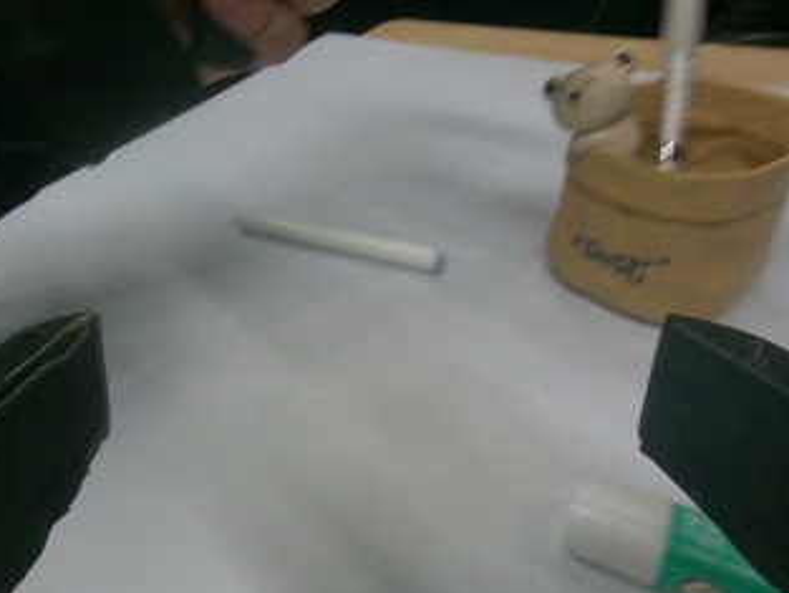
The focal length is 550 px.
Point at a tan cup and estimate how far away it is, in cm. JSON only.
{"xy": [661, 233], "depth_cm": 20.0}
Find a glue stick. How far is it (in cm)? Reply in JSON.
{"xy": [639, 536], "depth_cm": 15.5}
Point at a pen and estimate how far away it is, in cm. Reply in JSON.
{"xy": [366, 246], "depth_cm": 30.7}
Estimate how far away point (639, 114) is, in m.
0.229
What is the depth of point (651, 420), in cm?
8.6
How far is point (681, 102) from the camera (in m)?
0.205
